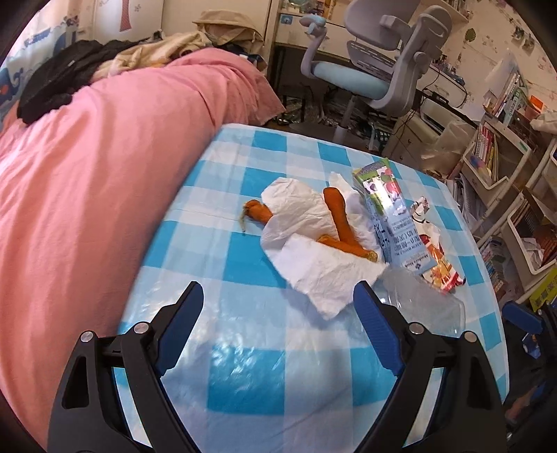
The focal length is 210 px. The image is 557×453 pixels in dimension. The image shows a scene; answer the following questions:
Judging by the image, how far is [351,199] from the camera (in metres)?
0.24

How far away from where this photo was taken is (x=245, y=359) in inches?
5.41

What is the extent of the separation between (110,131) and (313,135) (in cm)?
87.8

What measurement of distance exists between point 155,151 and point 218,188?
96mm

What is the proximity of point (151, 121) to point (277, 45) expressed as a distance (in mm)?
1021

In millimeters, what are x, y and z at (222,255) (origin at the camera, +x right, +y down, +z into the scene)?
(-50, 26, 192)

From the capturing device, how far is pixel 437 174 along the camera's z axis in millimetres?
829

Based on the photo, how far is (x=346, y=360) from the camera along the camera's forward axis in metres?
0.15

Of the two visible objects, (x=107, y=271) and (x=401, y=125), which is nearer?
(x=107, y=271)

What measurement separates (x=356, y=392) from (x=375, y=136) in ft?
5.00

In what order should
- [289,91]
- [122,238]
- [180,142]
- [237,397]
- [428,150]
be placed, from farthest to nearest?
[289,91], [428,150], [180,142], [122,238], [237,397]

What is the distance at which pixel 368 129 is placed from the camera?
1326 mm

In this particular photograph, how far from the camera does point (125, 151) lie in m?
0.20

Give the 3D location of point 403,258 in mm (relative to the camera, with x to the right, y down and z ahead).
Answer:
(113, 28, 168)

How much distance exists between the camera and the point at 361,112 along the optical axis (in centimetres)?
132.9

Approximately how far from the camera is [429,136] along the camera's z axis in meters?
0.80

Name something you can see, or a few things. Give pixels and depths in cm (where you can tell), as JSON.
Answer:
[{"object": "chair", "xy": [376, 59], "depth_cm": 47.8}, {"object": "carton", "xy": [390, 223], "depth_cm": 17.7}, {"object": "tissue", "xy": [313, 275], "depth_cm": 15.3}, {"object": "bed", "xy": [87, 174]}, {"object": "table", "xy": [244, 383], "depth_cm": 12.4}]

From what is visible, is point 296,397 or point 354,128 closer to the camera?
point 296,397
